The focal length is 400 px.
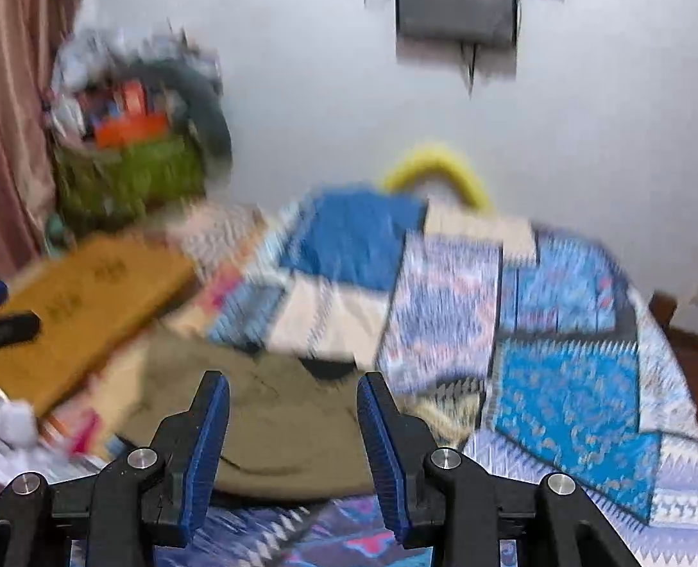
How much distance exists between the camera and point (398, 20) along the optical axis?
1.074 metres

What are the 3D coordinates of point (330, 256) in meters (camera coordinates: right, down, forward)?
(-0.031, -0.044, 0.658)

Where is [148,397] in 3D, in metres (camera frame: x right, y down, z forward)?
(-0.236, 0.139, 0.416)

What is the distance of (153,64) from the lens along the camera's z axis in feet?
3.983

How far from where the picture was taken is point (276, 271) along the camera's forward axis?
643 millimetres

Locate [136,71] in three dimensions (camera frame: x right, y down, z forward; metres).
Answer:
(-0.803, -0.850, 1.229)

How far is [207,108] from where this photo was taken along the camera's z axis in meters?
1.370

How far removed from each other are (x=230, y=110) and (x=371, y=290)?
1.230 metres

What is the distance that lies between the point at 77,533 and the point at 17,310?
0.762 metres

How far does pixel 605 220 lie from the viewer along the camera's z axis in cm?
124.2

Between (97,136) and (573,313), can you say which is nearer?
(573,313)

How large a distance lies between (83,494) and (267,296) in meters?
0.545

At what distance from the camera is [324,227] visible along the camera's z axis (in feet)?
2.295

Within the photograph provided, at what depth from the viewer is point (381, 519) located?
0.274 metres

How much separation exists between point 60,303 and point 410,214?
0.684 metres

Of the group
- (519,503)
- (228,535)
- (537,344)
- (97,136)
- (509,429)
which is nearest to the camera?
(519,503)

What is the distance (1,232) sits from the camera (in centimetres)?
109.1

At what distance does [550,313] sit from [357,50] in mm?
1124

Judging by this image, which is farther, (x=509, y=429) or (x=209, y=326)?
(x=209, y=326)

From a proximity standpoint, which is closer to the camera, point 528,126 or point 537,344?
point 537,344

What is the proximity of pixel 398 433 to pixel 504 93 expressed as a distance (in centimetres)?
136.5

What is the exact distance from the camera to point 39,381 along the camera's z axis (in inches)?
17.26

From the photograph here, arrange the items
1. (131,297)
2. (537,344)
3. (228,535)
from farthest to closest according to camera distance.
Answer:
1. (131,297)
2. (537,344)
3. (228,535)
